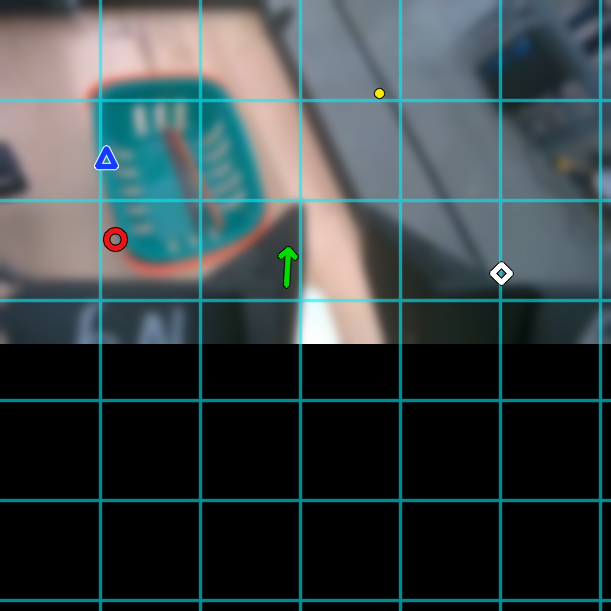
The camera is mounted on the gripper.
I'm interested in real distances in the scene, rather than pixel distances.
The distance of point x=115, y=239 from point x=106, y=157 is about 5 in.
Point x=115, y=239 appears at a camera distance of 15 in.
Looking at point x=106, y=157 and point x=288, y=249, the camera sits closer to point x=288, y=249.
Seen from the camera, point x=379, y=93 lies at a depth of 80 in.
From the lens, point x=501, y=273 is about 75 in away.
